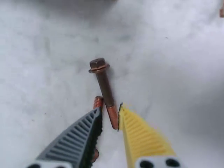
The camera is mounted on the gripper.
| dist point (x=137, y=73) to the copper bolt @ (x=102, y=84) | 3.6 centimeters. |
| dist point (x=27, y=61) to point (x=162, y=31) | 13.7 centimeters. |
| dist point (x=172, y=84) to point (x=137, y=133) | 7.8 centimeters. |
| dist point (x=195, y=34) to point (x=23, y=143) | 22.0 centimeters. |
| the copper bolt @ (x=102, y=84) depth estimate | 15.1 centimeters. |
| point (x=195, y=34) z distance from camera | 14.3 centimeters. |
